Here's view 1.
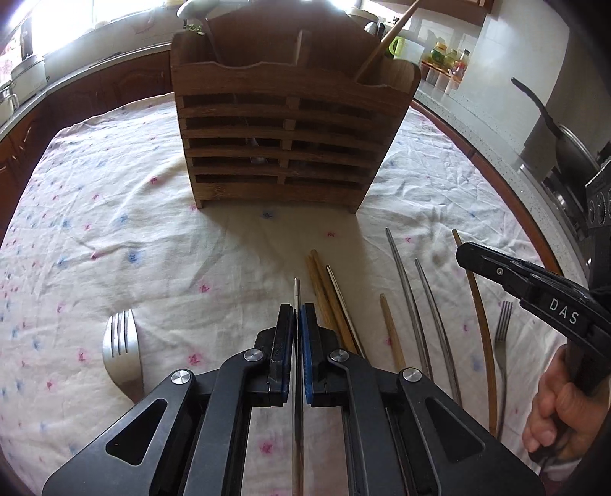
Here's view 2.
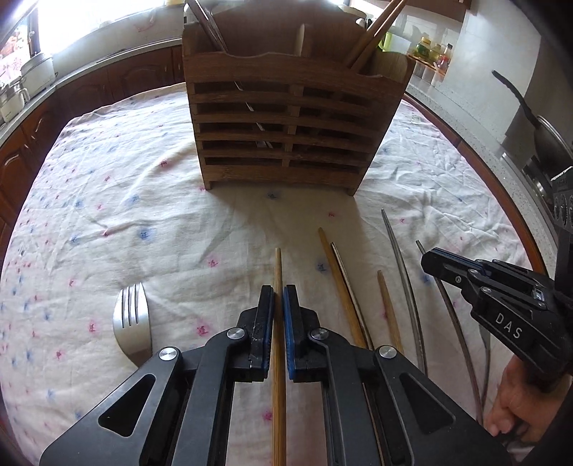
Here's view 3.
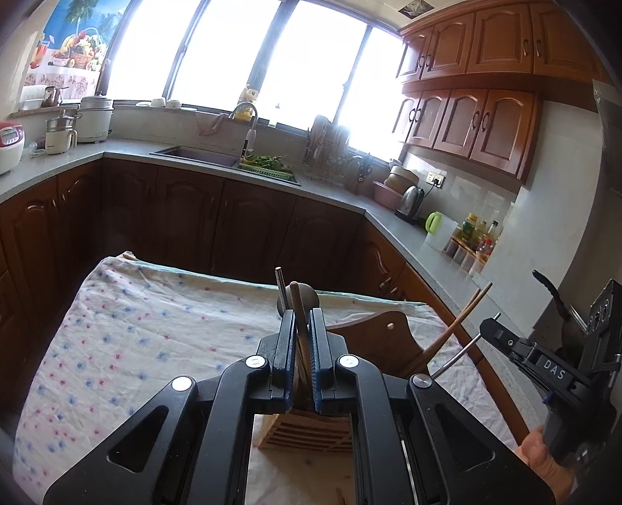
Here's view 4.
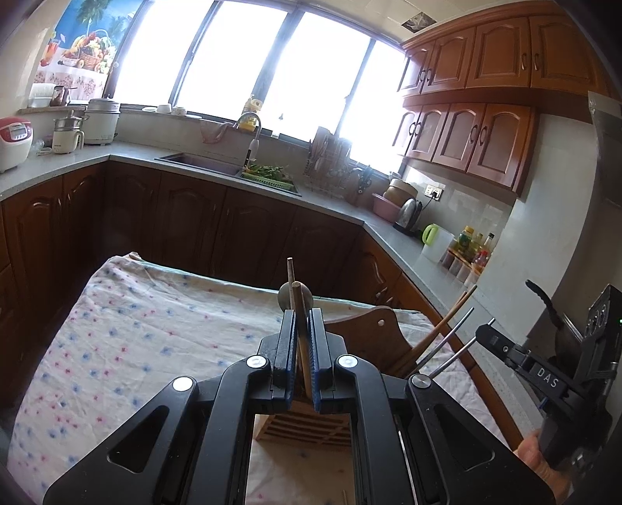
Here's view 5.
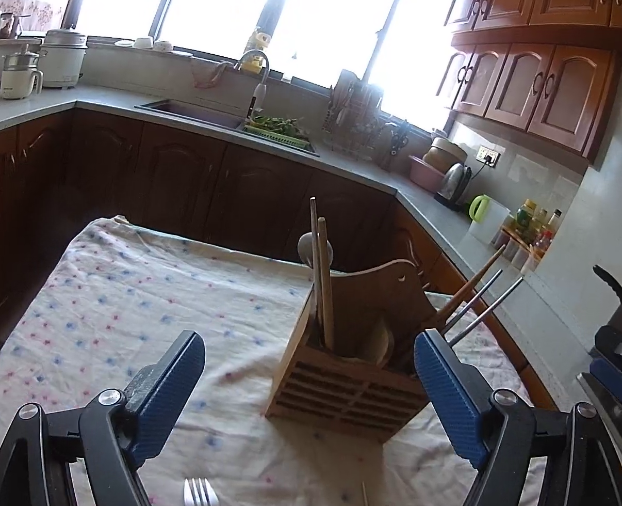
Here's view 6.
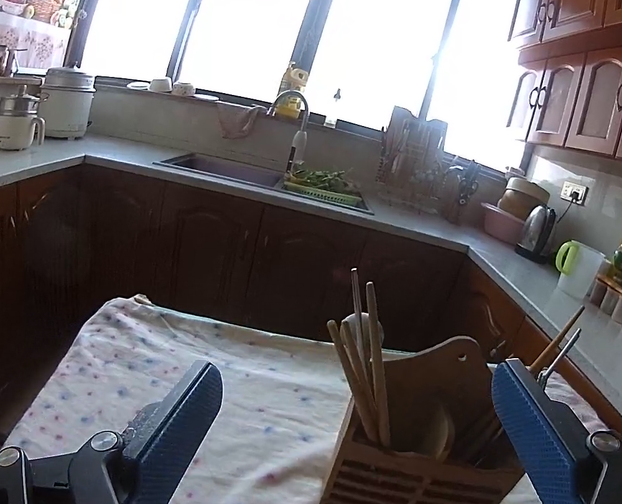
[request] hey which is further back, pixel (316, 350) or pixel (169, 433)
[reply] Pixel (316, 350).
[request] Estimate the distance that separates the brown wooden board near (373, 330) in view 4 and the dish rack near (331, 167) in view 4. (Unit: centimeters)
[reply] 139.3 centimeters.
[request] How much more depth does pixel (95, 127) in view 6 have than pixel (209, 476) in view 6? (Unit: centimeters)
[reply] 140.8 centimeters.
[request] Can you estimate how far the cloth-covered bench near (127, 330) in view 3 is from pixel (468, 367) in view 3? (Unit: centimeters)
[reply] 66.3 centimeters.
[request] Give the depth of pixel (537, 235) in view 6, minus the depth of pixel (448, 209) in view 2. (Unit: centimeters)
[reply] 109.5 centimeters.
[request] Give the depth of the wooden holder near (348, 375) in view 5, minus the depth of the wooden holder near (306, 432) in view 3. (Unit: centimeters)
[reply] 9.4 centimeters.
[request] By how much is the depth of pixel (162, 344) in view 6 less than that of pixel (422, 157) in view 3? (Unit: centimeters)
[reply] 111.7 centimeters.
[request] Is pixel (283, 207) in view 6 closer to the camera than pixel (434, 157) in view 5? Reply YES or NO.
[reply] YES.
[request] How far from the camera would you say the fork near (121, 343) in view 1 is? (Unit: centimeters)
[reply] 10.5 centimeters.
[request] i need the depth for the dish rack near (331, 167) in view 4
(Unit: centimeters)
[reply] 145.0 centimeters.
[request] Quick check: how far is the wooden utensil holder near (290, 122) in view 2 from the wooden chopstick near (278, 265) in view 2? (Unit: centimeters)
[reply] 9.8 centimeters.
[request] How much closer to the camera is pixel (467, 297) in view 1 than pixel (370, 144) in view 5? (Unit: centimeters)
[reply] 141.1 centimeters.
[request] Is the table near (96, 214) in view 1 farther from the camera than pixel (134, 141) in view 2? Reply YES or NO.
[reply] NO.
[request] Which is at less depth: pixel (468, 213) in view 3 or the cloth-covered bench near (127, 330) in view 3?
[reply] The cloth-covered bench near (127, 330) in view 3.
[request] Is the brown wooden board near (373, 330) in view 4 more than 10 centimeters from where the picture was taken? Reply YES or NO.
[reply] YES.
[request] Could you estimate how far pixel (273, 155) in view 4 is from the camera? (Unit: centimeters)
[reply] 152.7 centimeters.
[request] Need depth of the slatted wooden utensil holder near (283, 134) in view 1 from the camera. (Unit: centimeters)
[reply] 13.7 centimeters.
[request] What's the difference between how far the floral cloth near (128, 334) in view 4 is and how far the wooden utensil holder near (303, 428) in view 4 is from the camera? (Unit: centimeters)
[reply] 7.5 centimeters.
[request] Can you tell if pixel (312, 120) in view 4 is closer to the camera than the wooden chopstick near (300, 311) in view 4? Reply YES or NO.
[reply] NO.
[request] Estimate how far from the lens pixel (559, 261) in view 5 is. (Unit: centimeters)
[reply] 78.7 centimeters.
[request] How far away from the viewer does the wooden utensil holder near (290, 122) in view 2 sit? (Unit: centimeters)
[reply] 13.8 centimeters.
